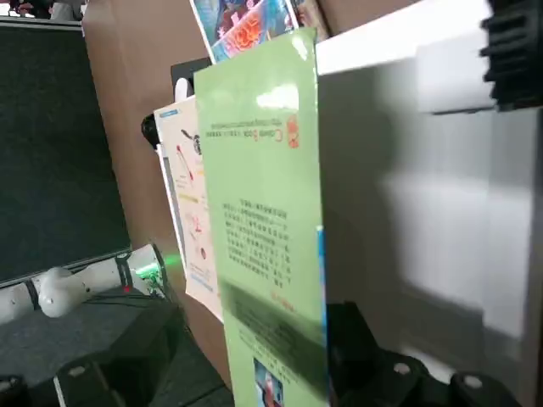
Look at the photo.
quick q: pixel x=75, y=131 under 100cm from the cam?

no

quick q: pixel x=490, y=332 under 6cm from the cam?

no

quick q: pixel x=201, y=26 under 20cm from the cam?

no

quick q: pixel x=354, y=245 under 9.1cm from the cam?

no

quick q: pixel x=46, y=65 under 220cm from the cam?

yes

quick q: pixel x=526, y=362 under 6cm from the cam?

no

